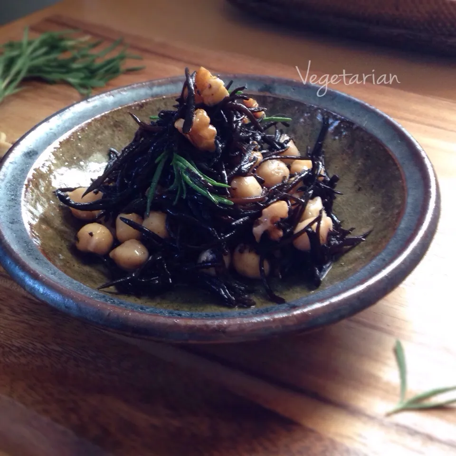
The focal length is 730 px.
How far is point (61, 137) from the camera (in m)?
0.30
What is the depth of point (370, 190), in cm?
29.1
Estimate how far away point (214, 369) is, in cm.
24.7
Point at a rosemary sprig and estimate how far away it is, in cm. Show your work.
Pixel: (184, 180)
Edges: (154, 172), (232, 202)
Apparent span = sqrt((232 - 154)**2 + (202 - 172)**2) = 84 px
Physical span ~ 3.0 cm
Distance from the camera = focal length * physical span / apparent span = 730 * 3.0 / 84 = 26.1 cm
